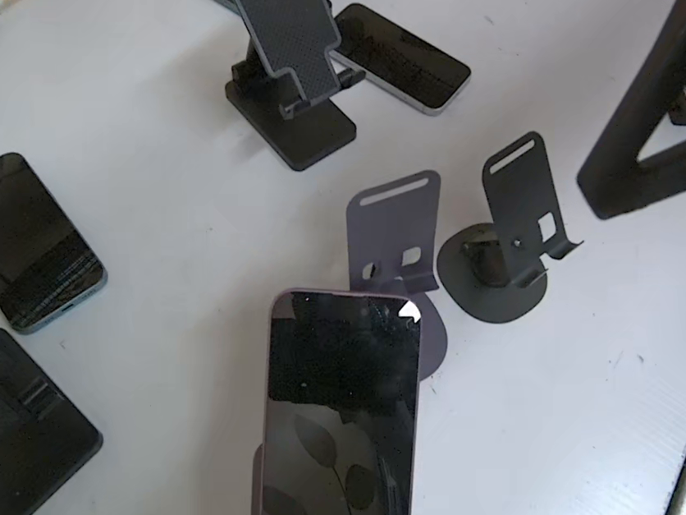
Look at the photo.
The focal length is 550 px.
What's the depth of the point at (162, 366) in this frame? Answer in a sentence.
The point at (162, 366) has a depth from the camera of 37.8 cm.

What depth does the camera see the point at (415, 100) at? Tell me briefly.
The point at (415, 100) sits 51.2 cm from the camera.

how far away is the point at (15, 145) from the camera in this shot
Tell me briefly.
The depth of the point at (15, 145) is 47.9 cm.

The point at (109, 508) and the point at (514, 33): which is further from the camera? Answer in a sentence.
Given the point at (109, 508) and the point at (514, 33), the farther one from the lens is the point at (514, 33).

